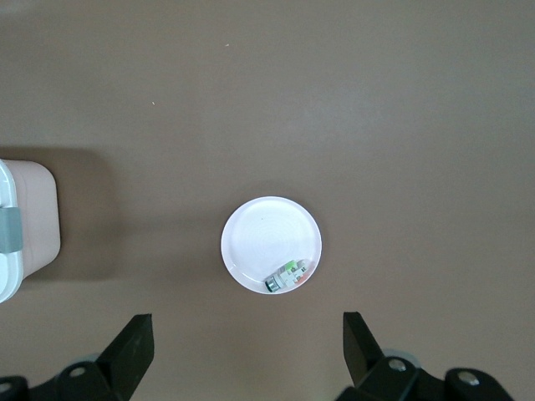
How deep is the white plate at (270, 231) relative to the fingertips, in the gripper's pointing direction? around 0.440 m
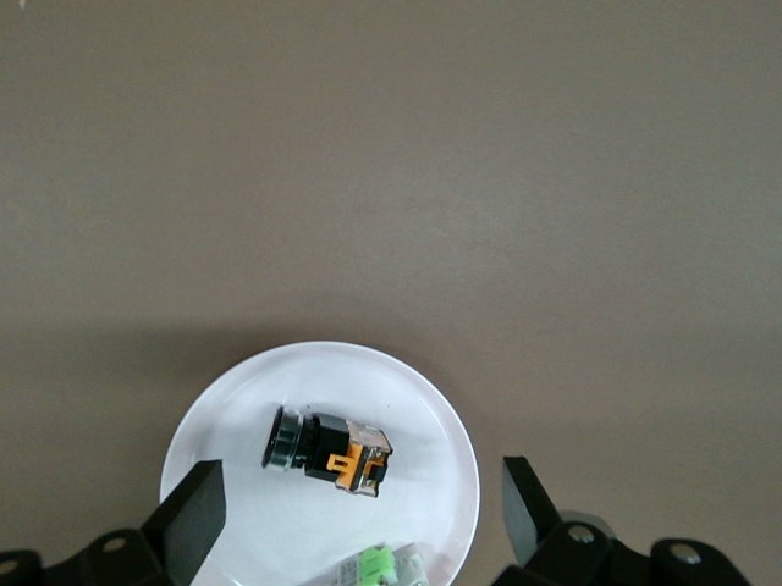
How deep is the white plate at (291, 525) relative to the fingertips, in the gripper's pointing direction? around 0.117 m
